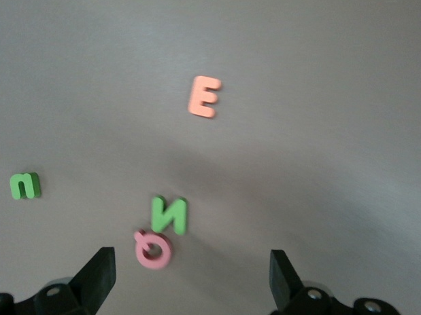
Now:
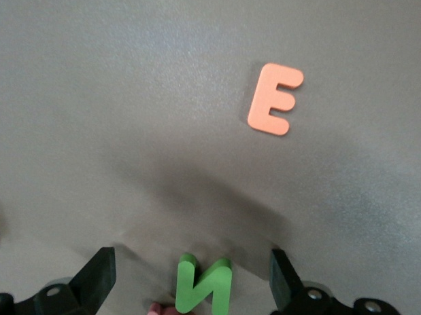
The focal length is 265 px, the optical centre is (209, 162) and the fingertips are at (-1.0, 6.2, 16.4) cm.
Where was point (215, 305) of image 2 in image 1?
[176, 226]
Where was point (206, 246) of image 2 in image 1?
[170, 189]
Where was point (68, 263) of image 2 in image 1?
[86, 205]
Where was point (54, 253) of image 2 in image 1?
[77, 199]
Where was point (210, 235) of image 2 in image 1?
[172, 182]
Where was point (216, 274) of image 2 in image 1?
[176, 205]
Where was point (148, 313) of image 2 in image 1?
[134, 233]
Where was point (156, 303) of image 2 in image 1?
[140, 228]
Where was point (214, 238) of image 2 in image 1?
[175, 184]
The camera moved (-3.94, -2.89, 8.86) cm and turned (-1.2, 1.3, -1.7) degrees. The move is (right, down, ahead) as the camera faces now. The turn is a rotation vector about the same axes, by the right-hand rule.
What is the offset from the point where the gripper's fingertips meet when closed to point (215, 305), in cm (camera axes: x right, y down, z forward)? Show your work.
Match in image 1: (176, 226)
Lens distortion: small
With the camera's turn undone = (176, 226) rotated by (1.2, -1.3, 1.7) degrees = (168, 219)
Parallax in y = 219 - 305 = -86 px
Pixels from centre = 219 - 162 = 57 px
Depth = (focal length * move down - pixels from centre * move ahead) / parallax = (265 * (-2.89) - 57 * 8.86) / (-86) = (-765.85 - 505.02) / (-86) = -1270.87 / (-86) = 14.8 cm
Right of the camera = (x - centre x) * depth / focal length = (215 - 209) * 14.8 / 265 = 0.3 cm
Down from the camera = (y - centre y) * depth / focal length = (305 - 162) * 14.8 / 265 = 8.0 cm
From the fingertips = (right, down, depth) - fingertips = (0.3, 8.0, 14.8) - (-1.0, 6.2, 16.4) = (1.3, 1.8, -1.6) cm
Between the fingers? maybe
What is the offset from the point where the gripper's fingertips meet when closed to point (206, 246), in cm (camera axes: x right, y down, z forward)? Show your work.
Match in image 1: (170, 189)
Lens distortion: small
With the camera's turn undone = (170, 189) rotated by (1.2, -1.3, 1.7) degrees = (163, 182)
Parallax in y = 182 - 246 = -64 px
Pixels from centre = 182 - 162 = 20 px
Depth = (focal length * move down - pixels from centre * move ahead) / parallax = (265 * (-2.89) - 20 * 8.86) / (-64) = (-765.85 - 177.2) / (-64) = -943.05 / (-64) = 14.7 cm
Right of the camera = (x - centre x) * depth / focal length = (206 - 209) * 14.7 / 265 = -0.2 cm
Down from the camera = (y - centre y) * depth / focal length = (246 - 162) * 14.7 / 265 = 4.7 cm
From the fingertips = (right, down, depth) - fingertips = (-0.2, 4.7, 14.7) - (-1.0, 6.2, 16.4) = (0.8, -1.5, -1.7) cm
Between the fingers? maybe
